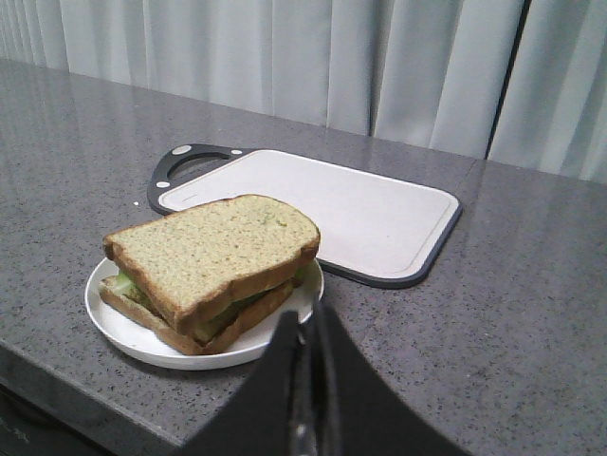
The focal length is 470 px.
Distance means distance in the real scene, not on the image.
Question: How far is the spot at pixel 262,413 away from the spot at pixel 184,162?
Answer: 58.8 cm

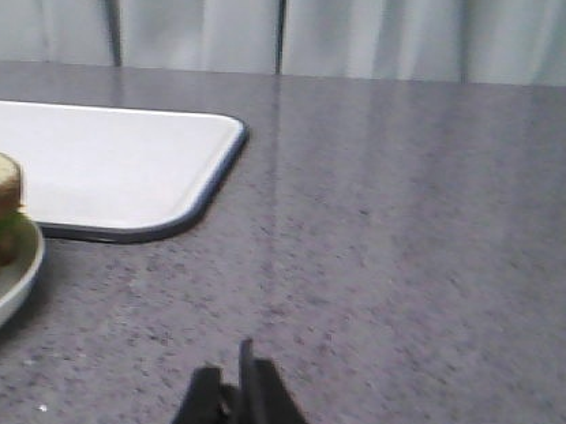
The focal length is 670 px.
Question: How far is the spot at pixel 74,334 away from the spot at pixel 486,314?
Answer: 20.2 cm

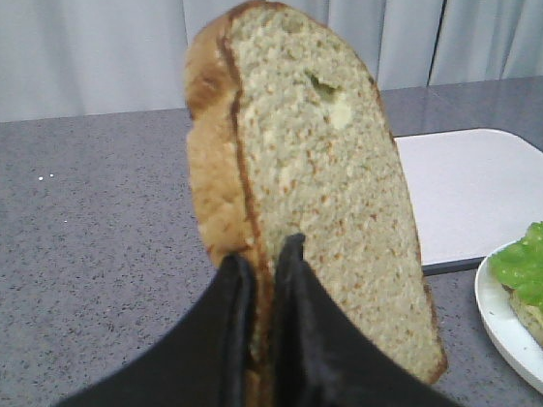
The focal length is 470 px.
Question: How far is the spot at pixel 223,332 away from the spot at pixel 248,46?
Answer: 8.2 cm

